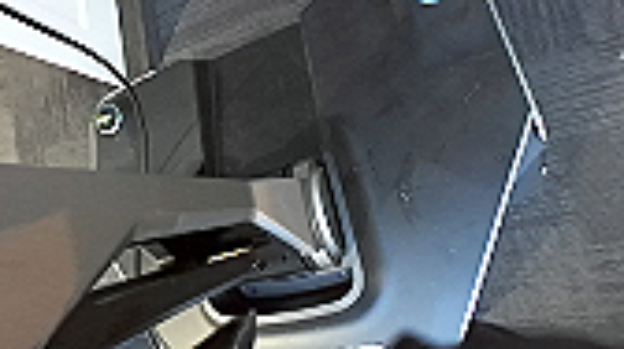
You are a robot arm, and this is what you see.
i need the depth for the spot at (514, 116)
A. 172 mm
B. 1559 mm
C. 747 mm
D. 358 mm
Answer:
D
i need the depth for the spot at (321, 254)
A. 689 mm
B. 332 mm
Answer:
B
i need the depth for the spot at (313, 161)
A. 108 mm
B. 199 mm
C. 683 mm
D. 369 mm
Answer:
D
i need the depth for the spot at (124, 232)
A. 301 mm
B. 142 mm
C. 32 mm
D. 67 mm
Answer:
B
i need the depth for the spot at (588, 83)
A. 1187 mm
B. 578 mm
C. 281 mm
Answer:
B
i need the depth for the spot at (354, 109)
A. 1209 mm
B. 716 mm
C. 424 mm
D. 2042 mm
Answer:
C
